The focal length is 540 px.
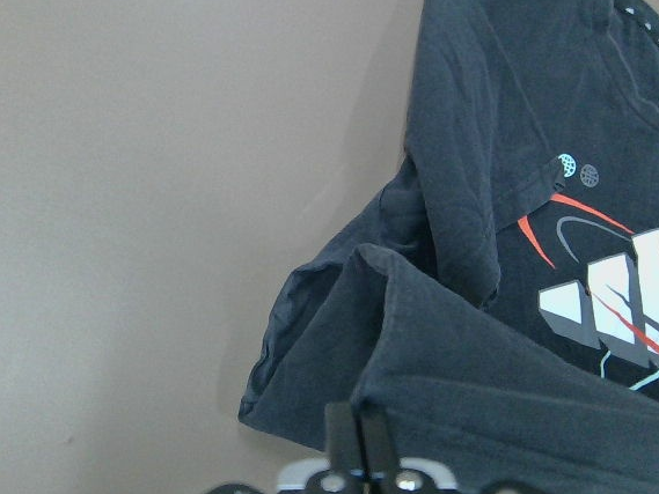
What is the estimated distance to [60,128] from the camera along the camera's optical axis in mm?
295

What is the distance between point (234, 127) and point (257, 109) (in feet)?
0.07

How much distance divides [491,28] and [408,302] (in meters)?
0.32

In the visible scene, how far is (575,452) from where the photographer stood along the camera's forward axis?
17.7 centimetres

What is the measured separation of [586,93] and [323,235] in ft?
0.85

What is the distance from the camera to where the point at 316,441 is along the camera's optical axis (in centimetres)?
26.0

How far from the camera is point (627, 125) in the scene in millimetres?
436

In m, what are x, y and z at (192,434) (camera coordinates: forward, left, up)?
(0.282, 0.072, -0.099)

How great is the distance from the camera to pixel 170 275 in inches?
11.66

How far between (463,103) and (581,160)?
0.365 ft

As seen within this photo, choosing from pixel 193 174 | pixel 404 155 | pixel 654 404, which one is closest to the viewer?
pixel 654 404

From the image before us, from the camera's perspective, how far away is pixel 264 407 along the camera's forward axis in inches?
10.29

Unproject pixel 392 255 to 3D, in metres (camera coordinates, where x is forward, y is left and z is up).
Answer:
(0.185, -0.021, -0.003)

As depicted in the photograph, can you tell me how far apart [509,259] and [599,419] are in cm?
20.2

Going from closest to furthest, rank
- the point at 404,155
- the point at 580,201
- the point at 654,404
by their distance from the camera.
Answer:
the point at 654,404, the point at 404,155, the point at 580,201

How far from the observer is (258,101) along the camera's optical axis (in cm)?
33.7

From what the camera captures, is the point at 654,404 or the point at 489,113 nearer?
the point at 654,404

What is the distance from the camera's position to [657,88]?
1.506 feet

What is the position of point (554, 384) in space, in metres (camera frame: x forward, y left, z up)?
(0.184, -0.076, -0.047)

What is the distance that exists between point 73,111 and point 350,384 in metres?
0.21

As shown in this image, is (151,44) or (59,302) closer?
(59,302)

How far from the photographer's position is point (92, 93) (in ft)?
1.00
